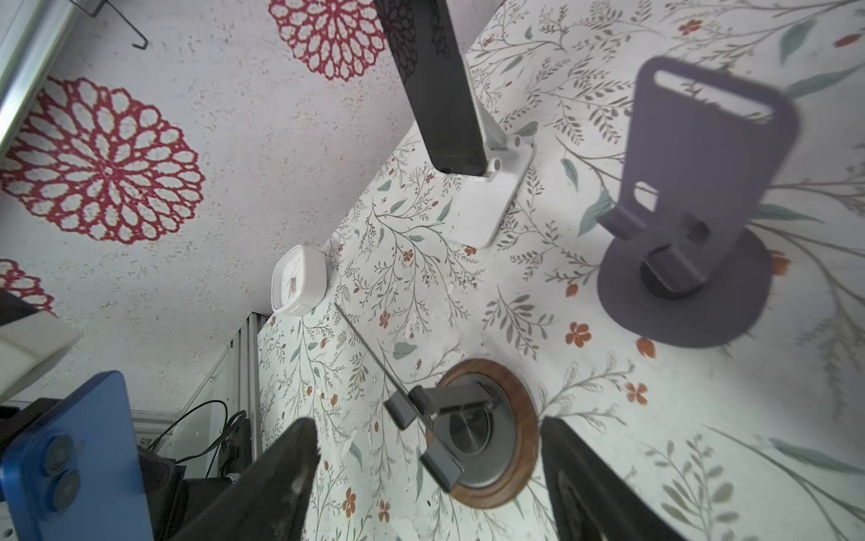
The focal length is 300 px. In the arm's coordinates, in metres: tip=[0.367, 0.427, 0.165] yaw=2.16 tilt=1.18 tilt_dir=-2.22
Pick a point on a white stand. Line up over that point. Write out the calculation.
White stand: at (484, 196)
Spot straight below the gripper: (573, 463)
Error right in the image ≈ -0.029 m
Error up in the image ≈ 0.221 m
Image right, in the arm's axes = (cos(yaw), sin(yaw)) = (cos(2.16), sin(2.16)) = (-0.556, 0.831)
Image up, in the arm's axes = (-sin(yaw), cos(yaw)) = (-0.831, -0.556)
Move = error right × image right + error up × image up = -0.029 × (-0.556, 0.831) + 0.221 × (-0.831, -0.556) = (-0.168, -0.147) m
Goal = tip + move = (0.367, 0.427) + (-0.168, -0.147) = (0.199, 0.280) m
Length of the move = √((-0.168)² + (-0.147)²) = 0.223 m
Lined up before moving (within 0.02 m)? 0.223 ≥ 0.02, so no
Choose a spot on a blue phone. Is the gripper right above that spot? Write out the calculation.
Blue phone: at (70, 470)
Spot straight below the gripper: (573, 463)
Error right in the image ≈ -0.181 m
Error up in the image ≈ -0.009 m
Image right, in the arm's axes = (cos(yaw), sin(yaw)) = (cos(2.16), sin(2.16)) = (-0.556, 0.831)
Image up, in the arm's axes = (-sin(yaw), cos(yaw)) = (-0.831, -0.556)
Move = error right × image right + error up × image up = -0.181 × (-0.556, 0.831) + (-0.009) × (-0.831, -0.556) = (0.108, -0.145) m
Goal = tip + move = (0.367, 0.427) + (0.108, -0.145) = (0.475, 0.282) m
Length of the move = √(0.108² + (-0.145)²) = 0.181 m
Lined up (within 0.02 m)? 0.181 ≥ 0.02, so no
